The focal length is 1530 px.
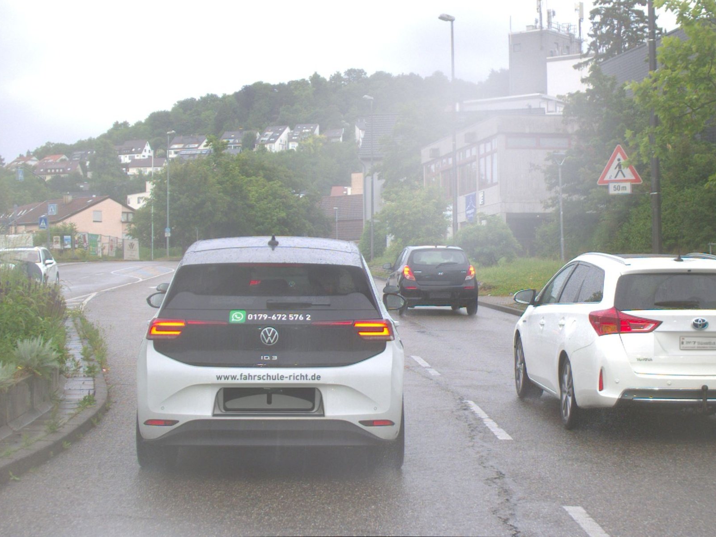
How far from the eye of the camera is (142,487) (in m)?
9.43

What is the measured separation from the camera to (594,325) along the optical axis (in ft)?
39.7

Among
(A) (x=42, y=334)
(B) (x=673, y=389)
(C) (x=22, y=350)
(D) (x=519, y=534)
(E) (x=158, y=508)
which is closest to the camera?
(D) (x=519, y=534)

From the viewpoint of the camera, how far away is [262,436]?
30.1 feet

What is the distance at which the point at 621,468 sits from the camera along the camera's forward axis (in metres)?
11.0

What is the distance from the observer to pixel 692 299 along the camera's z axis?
11.7 meters

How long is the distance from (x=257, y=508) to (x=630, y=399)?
340cm

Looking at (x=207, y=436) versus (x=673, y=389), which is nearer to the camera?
(x=207, y=436)

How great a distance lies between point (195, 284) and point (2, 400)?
6.55ft

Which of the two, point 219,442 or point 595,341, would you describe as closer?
point 219,442

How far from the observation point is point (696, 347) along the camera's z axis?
37.3 ft

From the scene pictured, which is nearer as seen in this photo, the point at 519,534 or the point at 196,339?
the point at 519,534

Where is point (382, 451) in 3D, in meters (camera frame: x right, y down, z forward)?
(0.15, 1.10, 9.30)

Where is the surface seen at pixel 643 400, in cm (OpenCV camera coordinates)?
(210, 97, 1131)

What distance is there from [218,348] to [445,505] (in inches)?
64.9

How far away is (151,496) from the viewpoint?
9.25m

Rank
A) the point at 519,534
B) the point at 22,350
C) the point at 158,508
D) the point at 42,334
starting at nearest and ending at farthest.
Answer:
the point at 519,534 → the point at 158,508 → the point at 22,350 → the point at 42,334

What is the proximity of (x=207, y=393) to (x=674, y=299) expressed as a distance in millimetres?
4015

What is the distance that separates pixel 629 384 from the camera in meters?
11.4

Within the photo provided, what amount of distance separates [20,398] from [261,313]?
2.80 meters

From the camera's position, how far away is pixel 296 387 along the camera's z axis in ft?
30.1

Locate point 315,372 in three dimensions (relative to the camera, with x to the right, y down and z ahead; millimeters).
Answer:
(-253, 625, 9233)

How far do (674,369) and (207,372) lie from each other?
12.6 ft
